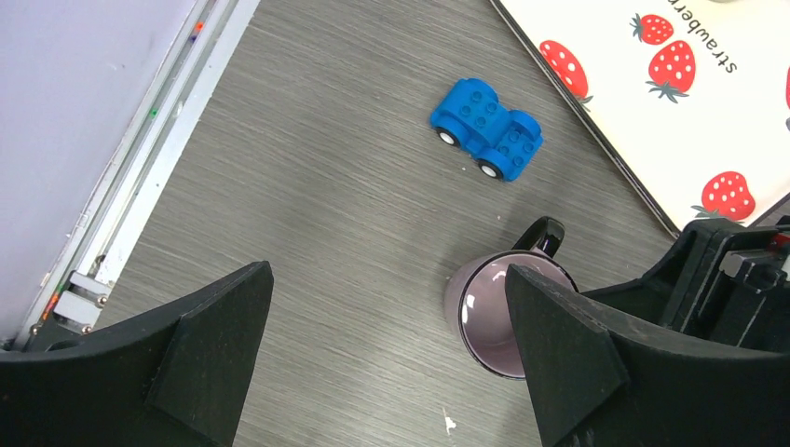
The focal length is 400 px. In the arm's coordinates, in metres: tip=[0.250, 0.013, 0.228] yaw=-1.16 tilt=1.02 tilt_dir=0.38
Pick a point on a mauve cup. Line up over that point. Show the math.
Mauve cup: pixel (483, 339)
Going straight down, the gripper lands at: (376, 281)
Error right in the picture ≈ 0.077 m
Error up in the picture ≈ -0.042 m
Picture right, in the arm's axes = (cos(yaw), sin(yaw)) = (cos(-1.16), sin(-1.16)) = (0.399, -0.917)
Picture up, in the arm's axes = (-sin(yaw), cos(yaw)) = (0.917, 0.399)
Move = error right × picture right + error up × picture up = 0.077 × (0.399, -0.917) + (-0.042) × (0.917, 0.399) = (-0.008, -0.087) m
New position = tip + move = (0.250, 0.013) + (-0.008, -0.087) = (0.242, -0.074) m
Distance to move = √((-0.008)² + (-0.087)²) = 0.087 m
Lined up already (within 0.02 m)? 0.087 ≥ 0.02, so no
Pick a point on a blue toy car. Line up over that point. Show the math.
Blue toy car: pixel (495, 132)
Going straight down, the gripper lands at: (376, 281)
Error right in the picture ≈ 0.101 m
Error up in the picture ≈ 0.126 m
Picture right, in the arm's axes = (cos(yaw), sin(yaw)) = (cos(-1.16), sin(-1.16)) = (0.399, -0.917)
Picture up, in the arm's axes = (-sin(yaw), cos(yaw)) = (0.917, 0.399)
Move = error right × picture right + error up × picture up = 0.101 × (0.399, -0.917) + 0.126 × (0.917, 0.399) = (0.156, -0.042) m
New position = tip + move = (0.250, 0.013) + (0.156, -0.042) = (0.406, -0.029) m
Distance to move = √(0.156² + (-0.042)²) = 0.162 m
Lined up already (within 0.02 m)? 0.162 ≥ 0.02, so no
